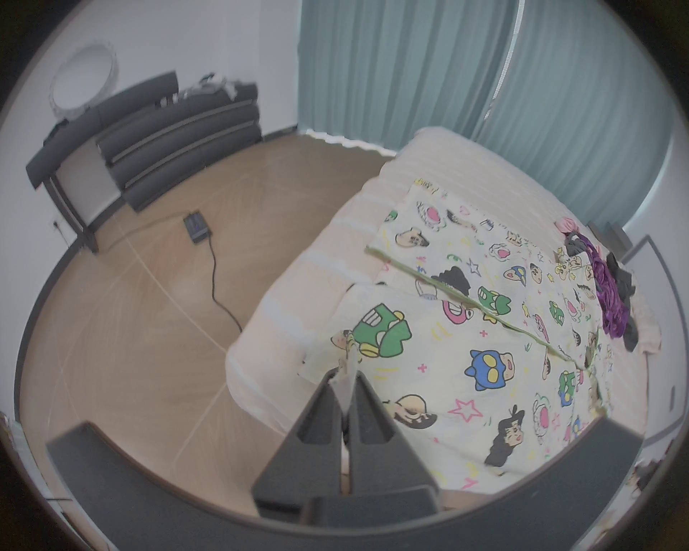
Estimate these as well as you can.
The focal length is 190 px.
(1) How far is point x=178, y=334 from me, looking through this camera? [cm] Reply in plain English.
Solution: From the lens, point x=178, y=334 is about 49.0 centimeters away.
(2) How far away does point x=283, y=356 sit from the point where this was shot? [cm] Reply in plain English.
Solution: Point x=283, y=356 has a depth from the camera of 14.0 centimeters.
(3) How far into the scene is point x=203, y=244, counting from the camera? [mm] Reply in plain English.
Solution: The distance between the lens and point x=203, y=244 is 704 millimeters.
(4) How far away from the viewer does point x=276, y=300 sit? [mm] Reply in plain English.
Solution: In this image, the depth of point x=276, y=300 is roughly 176 millimeters.
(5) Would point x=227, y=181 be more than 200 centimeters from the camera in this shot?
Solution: no
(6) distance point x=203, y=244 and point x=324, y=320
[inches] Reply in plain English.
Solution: Point x=203, y=244 and point x=324, y=320 are 33.0 inches apart.
